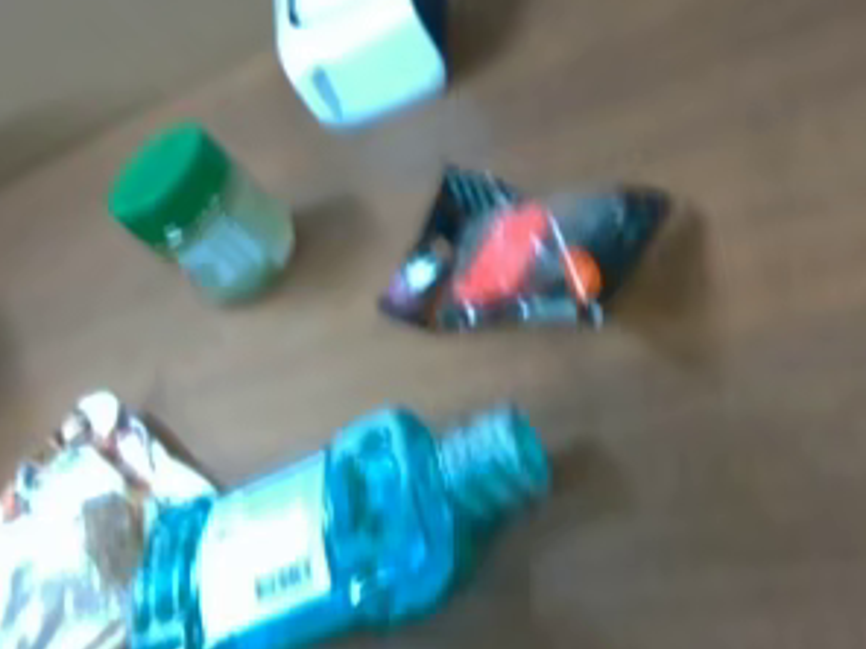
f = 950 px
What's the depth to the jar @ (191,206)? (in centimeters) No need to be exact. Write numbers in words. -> forty-eight centimetres
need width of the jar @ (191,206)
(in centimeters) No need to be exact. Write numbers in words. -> six centimetres
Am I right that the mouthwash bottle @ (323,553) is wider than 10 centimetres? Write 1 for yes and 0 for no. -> 0
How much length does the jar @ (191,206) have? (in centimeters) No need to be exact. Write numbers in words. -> ten centimetres
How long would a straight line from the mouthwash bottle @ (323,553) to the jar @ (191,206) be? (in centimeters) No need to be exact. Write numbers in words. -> twenty-one centimetres
